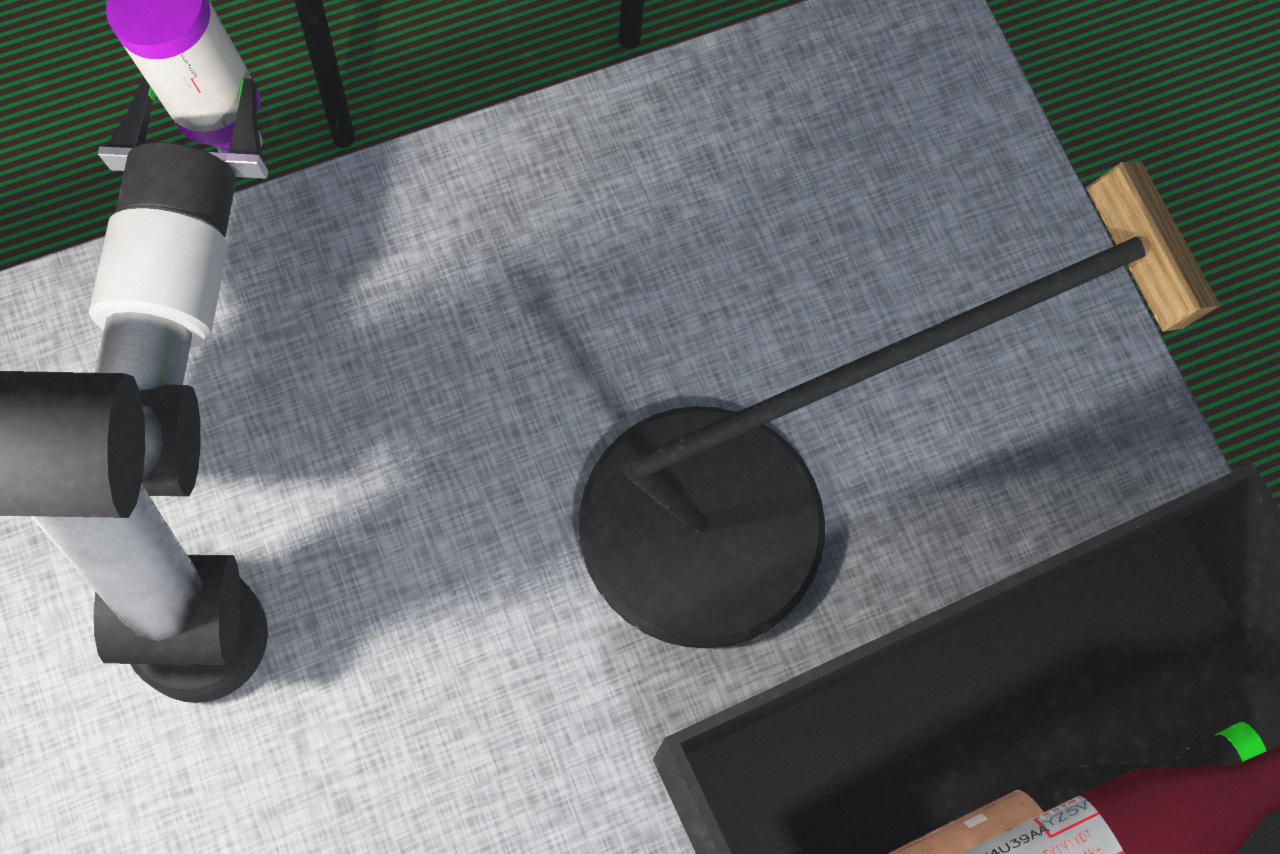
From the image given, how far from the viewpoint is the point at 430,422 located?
1125mm

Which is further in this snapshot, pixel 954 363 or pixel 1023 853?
pixel 954 363

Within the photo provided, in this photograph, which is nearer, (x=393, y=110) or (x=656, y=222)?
(x=656, y=222)

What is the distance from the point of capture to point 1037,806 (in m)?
1.001

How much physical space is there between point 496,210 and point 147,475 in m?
0.345

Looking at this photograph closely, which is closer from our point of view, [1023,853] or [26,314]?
[1023,853]

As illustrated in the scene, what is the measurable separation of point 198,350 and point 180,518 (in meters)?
0.118

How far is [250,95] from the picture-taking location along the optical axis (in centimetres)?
102.9

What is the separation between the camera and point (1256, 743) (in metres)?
1.032

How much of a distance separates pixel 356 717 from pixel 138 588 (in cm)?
23.5

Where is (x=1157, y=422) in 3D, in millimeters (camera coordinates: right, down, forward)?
(359, -3, 1152)

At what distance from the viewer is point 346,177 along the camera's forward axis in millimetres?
1176

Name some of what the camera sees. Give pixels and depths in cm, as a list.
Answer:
- bottle [185, 63]: 97.6 cm

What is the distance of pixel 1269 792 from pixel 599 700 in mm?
407

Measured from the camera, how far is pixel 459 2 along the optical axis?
82.71 inches

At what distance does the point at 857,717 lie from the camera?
1.078 m

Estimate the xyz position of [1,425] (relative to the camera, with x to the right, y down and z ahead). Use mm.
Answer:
(-274, -1, 712)

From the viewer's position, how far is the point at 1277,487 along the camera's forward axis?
1.964 m
